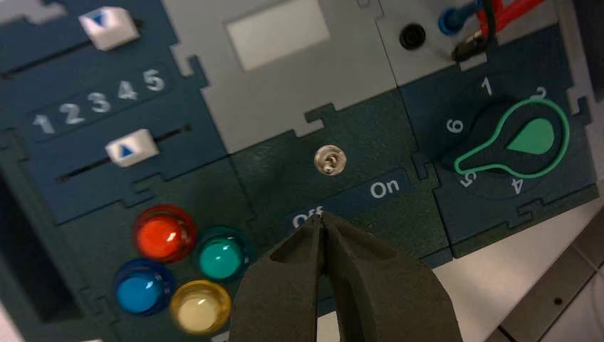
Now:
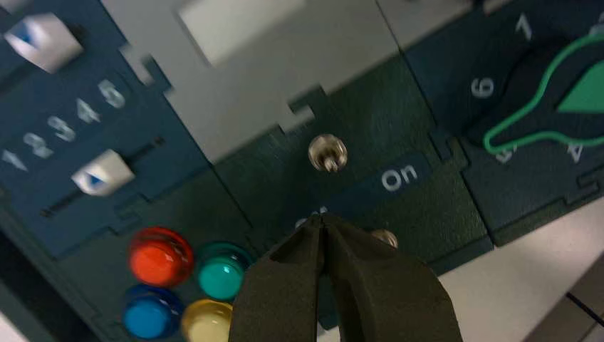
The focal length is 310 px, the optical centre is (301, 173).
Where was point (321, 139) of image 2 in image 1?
[327, 147]
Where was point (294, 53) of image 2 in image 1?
[315, 75]
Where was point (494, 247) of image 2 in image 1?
[453, 258]
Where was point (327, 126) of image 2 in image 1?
[332, 137]
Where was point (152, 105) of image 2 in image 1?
[188, 95]
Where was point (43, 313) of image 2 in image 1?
[28, 279]
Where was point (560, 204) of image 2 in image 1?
[504, 227]
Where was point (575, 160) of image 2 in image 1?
[517, 193]
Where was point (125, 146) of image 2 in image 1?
[156, 127]
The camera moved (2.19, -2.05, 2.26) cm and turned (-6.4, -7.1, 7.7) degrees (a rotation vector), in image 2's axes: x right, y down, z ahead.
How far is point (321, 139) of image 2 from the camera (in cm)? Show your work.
In image 1: (327, 147)
Lens distortion: small
Corrected for the turn = (327, 147) rotated by (6.4, 7.1, -7.7) degrees = (361, 105)
Shift in x = 361 - 321 = 40 px
Pixels from centre = 361 - 301 = 60 px
Depth = (focal length · move right - pixels from centre · move ahead) / shift = (310 · 2.19 - 60 · 2.26) / 40 = (678.9 - 135.6) / 40 = 543.3 / 40 = 13.6 cm
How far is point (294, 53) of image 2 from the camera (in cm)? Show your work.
In image 1: (315, 75)
Lens distortion: small
Corrected for the turn = (315, 75) rotated by (6.4, 7.1, -7.7) degrees = (339, 30)
Shift in x = 339 - 294 = 45 px
Pixels from centre = 339 - 301 = 38 px
Depth = (focal length · move right - pixels from centre · move ahead) / shift = (310 · 2.19 - 38 · 2.26) / 45 = (678.9 - 85.88) / 45 = 593.02 / 45 = 13.2 cm
